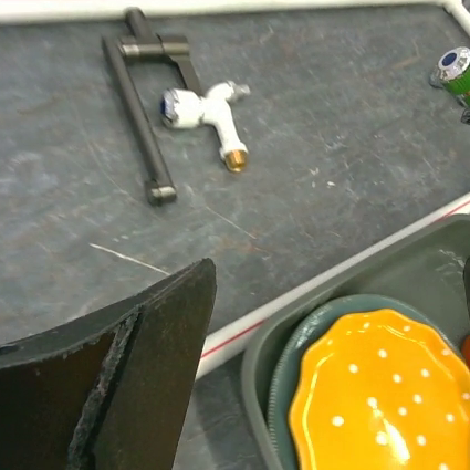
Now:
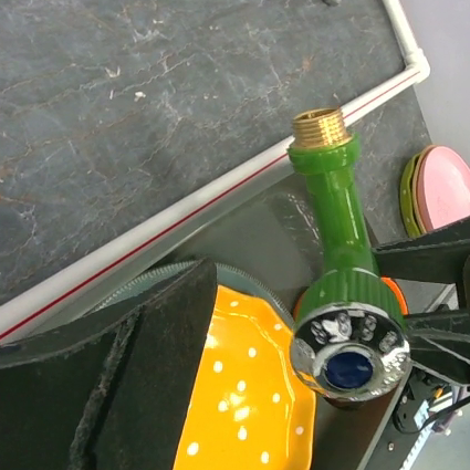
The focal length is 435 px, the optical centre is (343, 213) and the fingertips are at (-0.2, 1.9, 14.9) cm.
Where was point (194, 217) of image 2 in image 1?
[364, 260]
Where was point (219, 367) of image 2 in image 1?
[397, 379]
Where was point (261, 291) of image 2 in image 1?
[429, 323]
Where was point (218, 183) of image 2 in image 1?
[386, 240]
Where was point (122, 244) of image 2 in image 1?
[318, 279]
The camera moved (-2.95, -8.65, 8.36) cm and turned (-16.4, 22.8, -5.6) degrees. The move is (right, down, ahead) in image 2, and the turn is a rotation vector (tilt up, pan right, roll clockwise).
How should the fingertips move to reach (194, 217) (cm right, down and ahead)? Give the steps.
In image 1: (364, 260)
Lens distortion: small
Without the rotation = (364, 260) rotated by (16.4, -22.8, 5.6) degrees = (184, 125)
Shift in y = 125 - 217 = -92 px
Pixels from centre = 125 - 213 = -88 px
Depth = (focal length · move down - pixels from centre · move ahead) / shift = (435 · (-8.65) - (-88) · 8.36) / (-92) = (-3762.75 - (-735.68)) / (-92) = -3027.07 / (-92) = 32.9 cm
Right of the camera = (x - centre x) · depth / focal length = (194 - 343) · 32.9 / 435 = -11.3 cm
Down from the camera = (y - centre y) · depth / focal length = (217 - 213) · 32.9 / 435 = 0.3 cm
From the fingertips = (right, down, depth) - fingertips = (-11.3, 0.3, 32.9) - (-0.2, 1.9, 14.9) = (-11.1, -1.6, 18.0) cm
Would the fingertips close on that exact spot? no
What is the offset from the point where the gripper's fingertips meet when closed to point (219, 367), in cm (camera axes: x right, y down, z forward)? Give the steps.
In image 1: (397, 379)
Lens distortion: small
Without the rotation = (397, 379) rotated by (16.4, -22.8, 5.6) degrees = (212, 245)
Shift in y = 245 - 367 = -122 px
Pixels from centre = 245 - 213 = 32 px
Depth = (focal length · move down - pixels from centre · move ahead) / shift = (435 · (-8.65) - 32 · 8.36) / (-122) = (-3762.75 - 267.52) / (-122) = -4030.27 / (-122) = 33.0 cm
Right of the camera = (x - centre x) · depth / focal length = (219 - 343) · 33.0 / 435 = -9.4 cm
Down from the camera = (y - centre y) · depth / focal length = (367 - 213) · 33.0 / 435 = 11.7 cm
From the fingertips = (right, down, depth) - fingertips = (-9.4, 11.7, 33.0) - (-0.2, 1.9, 14.9) = (-9.2, 9.8, 18.1) cm
Would the fingertips close on that exact spot? no
